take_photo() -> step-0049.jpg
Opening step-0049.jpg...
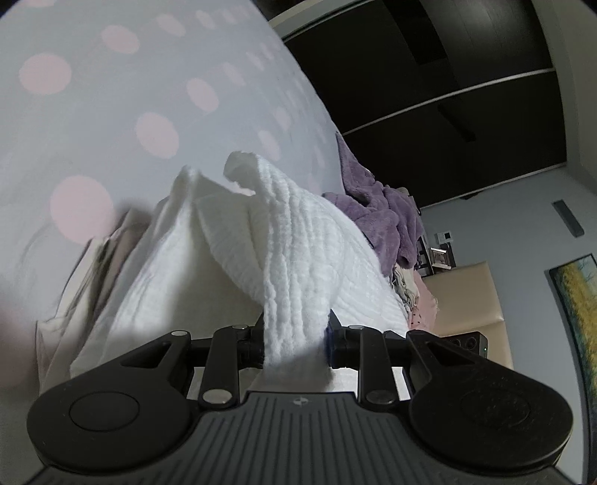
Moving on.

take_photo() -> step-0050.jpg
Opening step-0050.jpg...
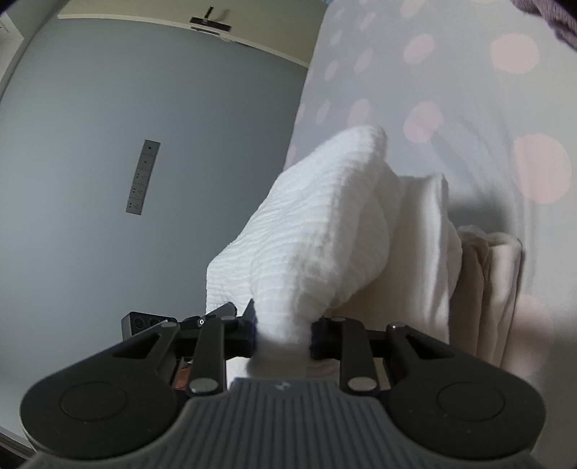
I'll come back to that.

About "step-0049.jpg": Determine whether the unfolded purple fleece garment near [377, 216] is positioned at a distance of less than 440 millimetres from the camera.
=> No.
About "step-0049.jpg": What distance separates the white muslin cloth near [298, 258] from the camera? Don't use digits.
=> One hundred twenty-four millimetres.
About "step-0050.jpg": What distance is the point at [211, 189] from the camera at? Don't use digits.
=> One thousand four hundred eighty-one millimetres.
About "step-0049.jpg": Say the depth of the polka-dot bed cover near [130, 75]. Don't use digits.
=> Two hundred sixty-three millimetres.
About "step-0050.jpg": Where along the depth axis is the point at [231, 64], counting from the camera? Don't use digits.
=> One thousand three hundred eighty-two millimetres.
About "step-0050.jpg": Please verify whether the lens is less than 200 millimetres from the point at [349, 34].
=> No.
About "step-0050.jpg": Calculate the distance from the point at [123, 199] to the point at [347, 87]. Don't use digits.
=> One thousand three hundred thirty millimetres.
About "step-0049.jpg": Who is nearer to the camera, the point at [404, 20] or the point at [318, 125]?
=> The point at [318, 125].
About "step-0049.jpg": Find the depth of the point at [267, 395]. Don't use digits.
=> Sixty-two millimetres.
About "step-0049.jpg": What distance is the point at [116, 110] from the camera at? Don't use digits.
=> Two hundred forty-one millimetres.
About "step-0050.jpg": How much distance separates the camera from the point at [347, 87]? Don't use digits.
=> Five hundred thirty-five millimetres.
